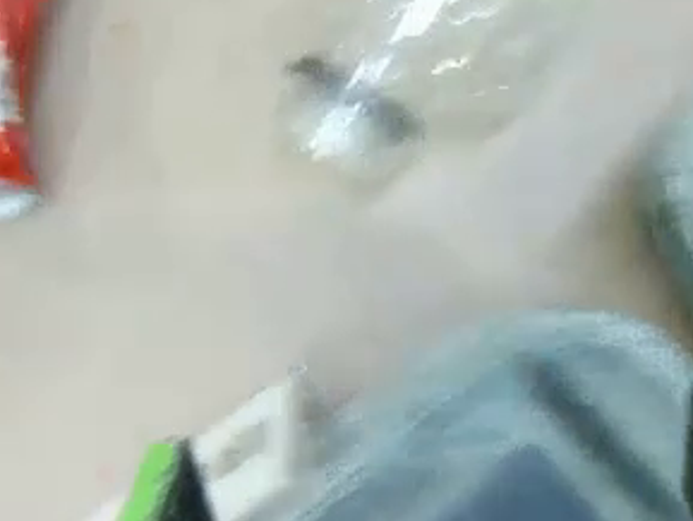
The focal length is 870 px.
The photo places the surface at x=442, y=433 at a depth of 10.3 in.
From the surface at x=480, y=361 to the surface at x=430, y=159 it is 3.7 in.
The camera sees the surface at x=562, y=270 at a depth of 10.5 in.
Between the surface at x=480, y=361 and the surface at x=634, y=234, the nearer to the camera turns out to be the surface at x=480, y=361.
The surface at x=504, y=490 is at a depth of 10.3 in.
